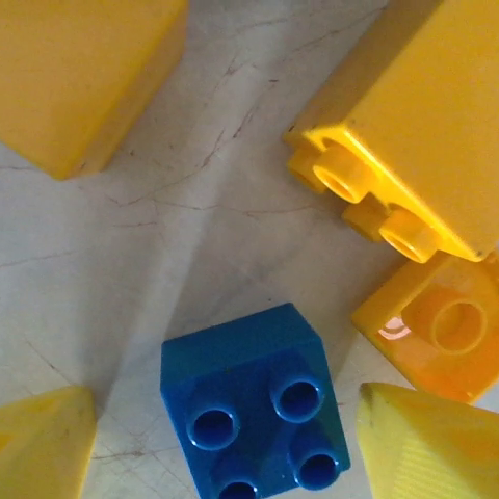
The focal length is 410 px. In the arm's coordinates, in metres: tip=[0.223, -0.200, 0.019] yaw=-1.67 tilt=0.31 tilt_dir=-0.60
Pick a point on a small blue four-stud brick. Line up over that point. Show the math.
Small blue four-stud brick: pixel (253, 415)
Going straight down, the gripper lands at: (225, 405)
Gap right in the picture: about 0.003 m
Gap up in the picture: about 0.007 m (measured parallel to the ground, though from here the point appears below the landing spot)
Picture right, in the arm's axes = (cos(yaw), sin(yaw)) = (cos(-1.67), sin(-1.67)) = (-0.099, -0.995)
Picture up, in the arm's axes = (-sin(yaw), cos(yaw)) = (0.995, -0.099)
Move = gap right * picture right + gap up * picture up = 0.003 * (-0.099, -0.995) + 0.007 * (0.995, -0.099) = (0.007, -0.004) m
New position = tip + move = (0.223, -0.200) + (0.007, -0.004) = (0.230, -0.204) m
Distance to move = sqrt(0.007^2 + (-0.004)^2) = 0.008 m
Already lined up (within 0.02 m)? 0.008 < 0.02, so yes
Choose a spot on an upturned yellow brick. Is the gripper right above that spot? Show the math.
Upturned yellow brick: pixel (455, 327)
Going straight down, the gripper lands at: (225, 405)
Gap right in the picture: about 0.049 m
Gap up in the picture: about 0.018 m
Picture right, in the arm's axes = (cos(yaw), sin(yaw)) = (cos(-1.67), sin(-1.67)) = (-0.099, -0.995)
Picture up, in the arm's axes = (-sin(yaw), cos(yaw)) = (0.995, -0.099)
Move = gap right * picture right + gap up * picture up = 0.049 * (-0.099, -0.995) + 0.018 * (0.995, -0.099) = (0.013, -0.051) m
New position = tip + move = (0.223, -0.200) + (0.013, -0.051) = (0.236, -0.251) m
Distance to move = sqrt(0.013^2 + (-0.051)^2) = 0.053 m
Lined up (within 0.02 m)? 0.053 >= 0.02, so no
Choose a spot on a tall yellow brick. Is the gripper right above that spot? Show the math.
Tall yellow brick: pixel (437, 114)
Going straight down, the gripper lands at: (225, 405)
Gap right in the picture: about 0.026 m
Gap up in the picture: about 0.060 m
Picture right, in the arm's axes = (cos(yaw), sin(yaw)) = (cos(-1.67), sin(-1.67)) = (-0.099, -0.995)
Picture up, in the arm's axes = (-sin(yaw), cos(yaw)) = (0.995, -0.099)
Move = gap right * picture right + gap up * picture up = 0.026 * (-0.099, -0.995) + 0.060 * (0.995, -0.099) = (0.057, -0.032) m
New position = tip + move = (0.223, -0.200) + (0.057, -0.032) = (0.280, -0.232) m
Distance to move = sqrt(0.057^2 + (-0.032)^2) = 0.065 m
Lined up (within 0.02 m)? 0.065 >= 0.02, so no
